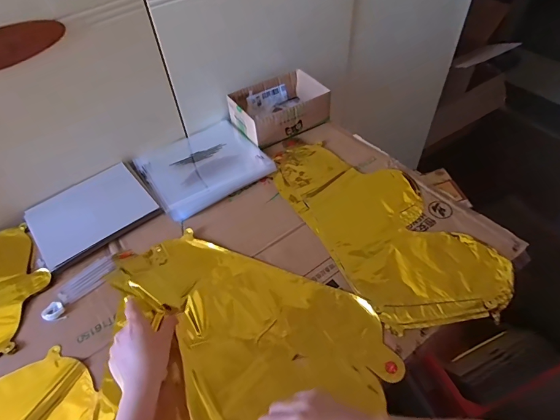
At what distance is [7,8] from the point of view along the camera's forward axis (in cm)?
53.0

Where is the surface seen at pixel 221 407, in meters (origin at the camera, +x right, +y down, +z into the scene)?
(-0.071, 0.239, 0.426)

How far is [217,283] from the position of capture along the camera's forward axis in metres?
0.53

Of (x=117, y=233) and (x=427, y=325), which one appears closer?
(x=427, y=325)

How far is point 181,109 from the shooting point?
74.1 cm

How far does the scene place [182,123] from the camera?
0.76 meters

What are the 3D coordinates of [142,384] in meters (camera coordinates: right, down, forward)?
(-0.157, 0.199, 0.398)

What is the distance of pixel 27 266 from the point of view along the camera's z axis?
57.6 centimetres

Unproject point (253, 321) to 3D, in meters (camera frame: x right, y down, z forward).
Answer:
(-0.038, 0.157, 0.500)

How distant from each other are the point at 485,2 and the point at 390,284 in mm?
1512

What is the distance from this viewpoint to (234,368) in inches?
18.08

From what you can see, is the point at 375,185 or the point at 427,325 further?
the point at 375,185

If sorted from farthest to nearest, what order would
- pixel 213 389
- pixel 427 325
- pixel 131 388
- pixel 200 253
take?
pixel 200 253 → pixel 427 325 → pixel 213 389 → pixel 131 388

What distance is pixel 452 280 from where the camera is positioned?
53.8cm

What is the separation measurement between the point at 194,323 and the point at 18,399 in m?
0.24

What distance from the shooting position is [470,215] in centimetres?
61.3

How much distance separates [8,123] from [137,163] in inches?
8.63

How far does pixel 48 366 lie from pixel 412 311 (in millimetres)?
503

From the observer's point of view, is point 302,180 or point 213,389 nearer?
point 213,389

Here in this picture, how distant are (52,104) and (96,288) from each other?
33.4 centimetres

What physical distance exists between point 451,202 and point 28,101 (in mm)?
739

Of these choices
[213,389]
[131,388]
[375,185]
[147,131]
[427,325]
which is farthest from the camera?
[147,131]

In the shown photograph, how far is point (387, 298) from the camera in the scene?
20.34 inches
